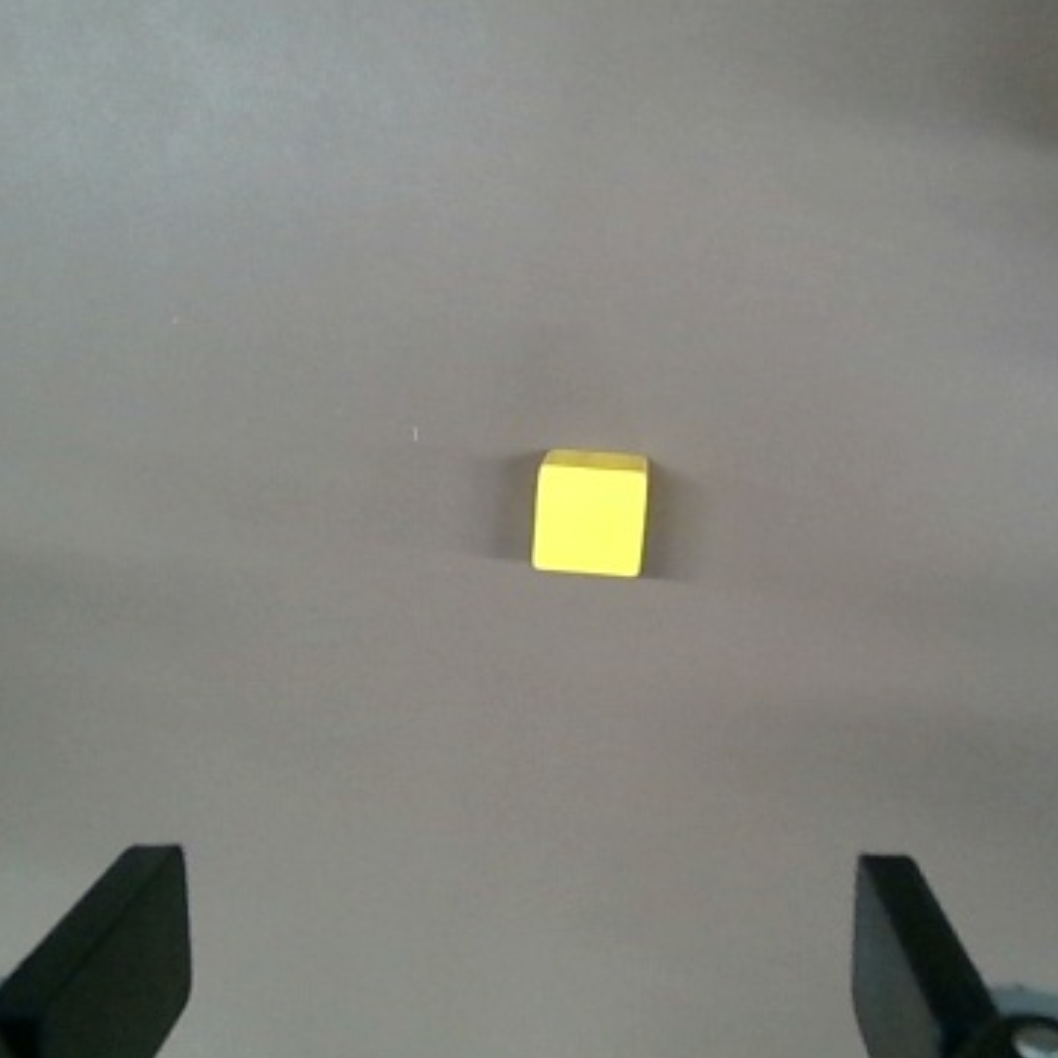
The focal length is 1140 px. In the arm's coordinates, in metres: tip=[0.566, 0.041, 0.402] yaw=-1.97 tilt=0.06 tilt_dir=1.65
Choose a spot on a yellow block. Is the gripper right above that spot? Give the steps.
Yellow block: pixel (589, 501)
Spot straight below the gripper: (614, 490)
Gap right in the image ≈ -0.012 m
Gap up in the image ≈ -0.005 m
Image right, in the arm's axes = (cos(yaw), sin(yaw)) = (cos(-1.97), sin(-1.97)) = (-0.389, -0.921)
Image up, in the arm's axes = (-sin(yaw), cos(yaw)) = (0.921, -0.389)
Move = gap right × image right + gap up × image up = -0.012 × (-0.389, -0.921) + (-0.005) × (0.921, -0.389) = (0.000, 0.013) m
Goal = tip + move = (0.566, 0.041) + (0.000, 0.013) = (0.566, 0.054) m
Length of the move = √(0.000² + 0.013²) = 0.013 m
Lined up (within 0.02 m)? 0.013 < 0.02, so yes
